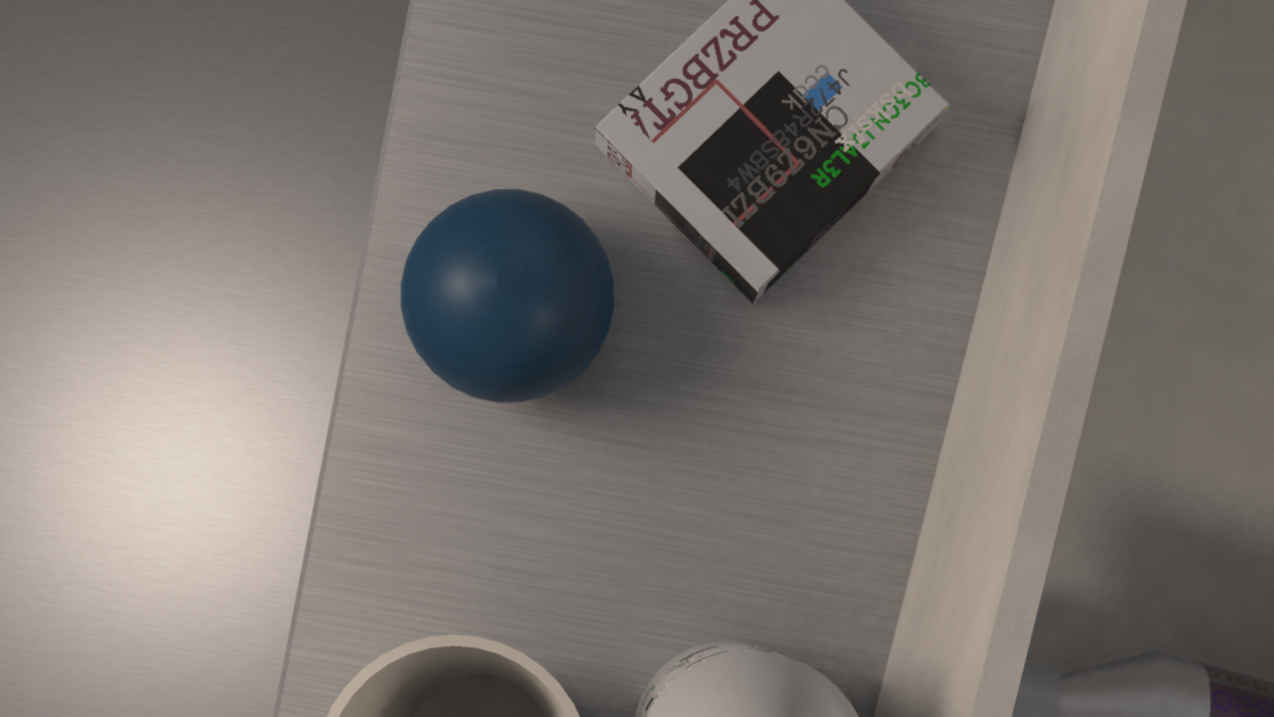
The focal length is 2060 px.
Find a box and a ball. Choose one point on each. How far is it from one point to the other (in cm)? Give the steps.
Box: at (769, 130), depth ~ 65.4 cm
Ball: at (507, 295), depth ~ 60.8 cm
Difference in the image plane ~ 9.7 cm
Depth difference = 65.4 - 60.8 = 4.6 cm
Straight-line distance = sqrt(difference in the image plane**2 + depth difference**2) = sqrt(9.7**2 + 4.6**2) = 10.7 cm
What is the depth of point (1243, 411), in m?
0.67
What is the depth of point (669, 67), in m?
0.66
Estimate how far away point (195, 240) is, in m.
1.38
